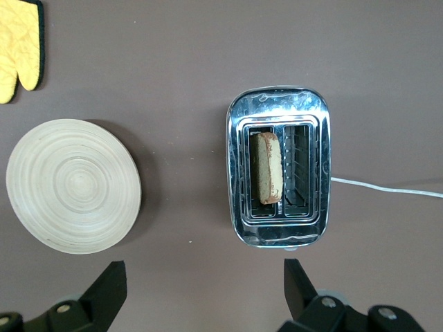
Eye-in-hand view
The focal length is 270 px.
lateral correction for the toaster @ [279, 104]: right: 9.3 centimetres
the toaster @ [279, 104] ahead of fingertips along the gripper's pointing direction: 23.3 centimetres
